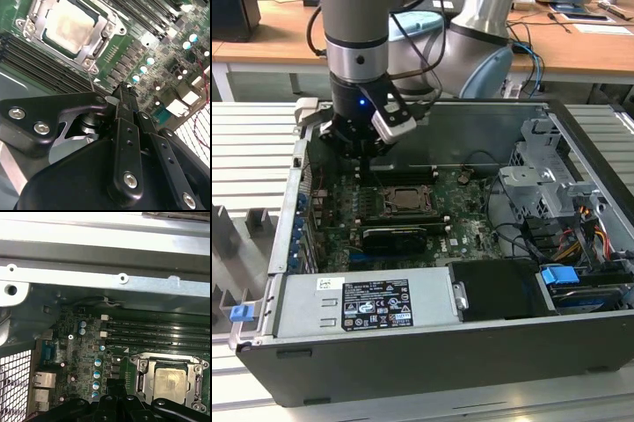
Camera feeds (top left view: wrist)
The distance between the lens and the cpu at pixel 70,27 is 17.9 cm.
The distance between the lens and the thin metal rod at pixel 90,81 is 21.7 cm.
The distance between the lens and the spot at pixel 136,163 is 7.0 cm.
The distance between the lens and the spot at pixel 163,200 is 6.7 cm.
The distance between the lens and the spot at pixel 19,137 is 6.6 cm.
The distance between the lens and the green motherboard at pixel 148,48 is 19.3 cm.
